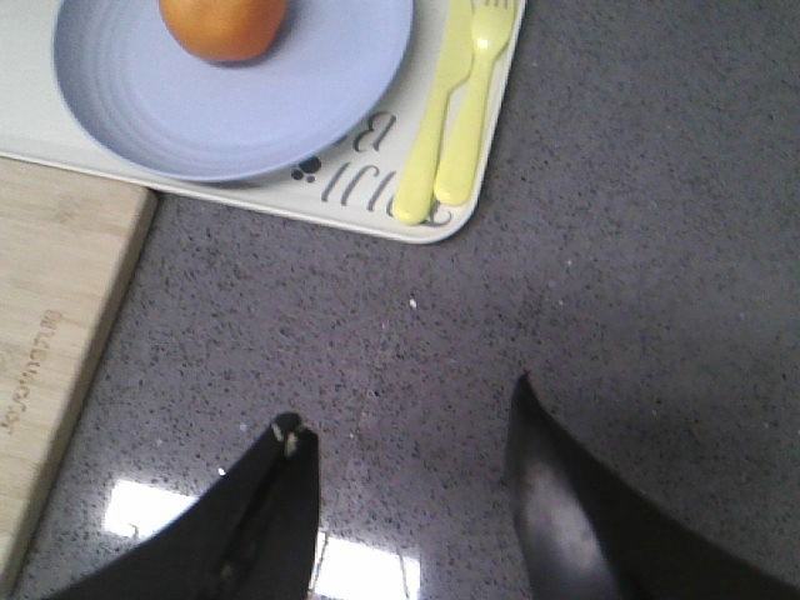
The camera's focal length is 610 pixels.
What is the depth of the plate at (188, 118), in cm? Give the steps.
Real size: about 19.5 cm
Opposite edges: (61, 91), (384, 91)
Size in pixels = 384 - 61 = 323 px
Depth = focal length * real size / size in pixels = 610 * 19.5 / 323 = 36.8 cm
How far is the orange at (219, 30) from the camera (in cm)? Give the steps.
Real size: about 6.1 cm
Opposite edges: (170, 30), (276, 30)
Size in pixels = 276 - 170 = 106 px
Depth = focal length * real size / size in pixels = 610 * 6.1 / 106 = 35.1 cm
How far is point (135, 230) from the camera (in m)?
0.365
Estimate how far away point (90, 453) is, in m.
0.344
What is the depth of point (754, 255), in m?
0.348
